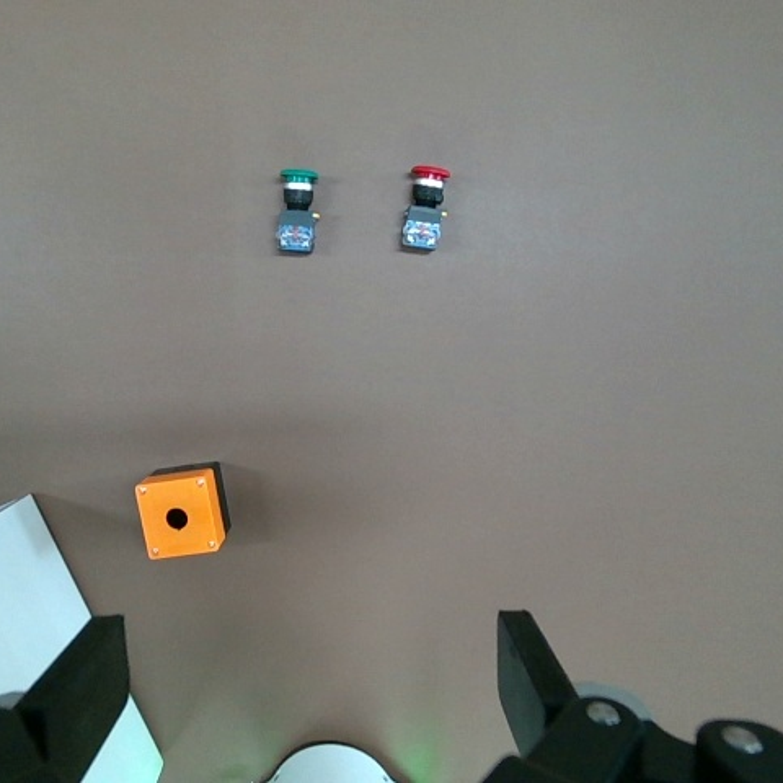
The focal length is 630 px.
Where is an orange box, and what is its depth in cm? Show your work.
Pixel: (181, 504)
Opposite edges: (140, 516), (226, 505)
Span in pixels = sqrt((226 - 140)^2 + (516 - 505)^2) = 87 px
Physical span: about 8.5 cm
Depth = focal length * physical span / span in pixels = 630 * 8.5 / 87 = 61.6 cm
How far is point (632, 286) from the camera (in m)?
0.65
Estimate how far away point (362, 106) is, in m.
0.63
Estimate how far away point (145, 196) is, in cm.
64.3
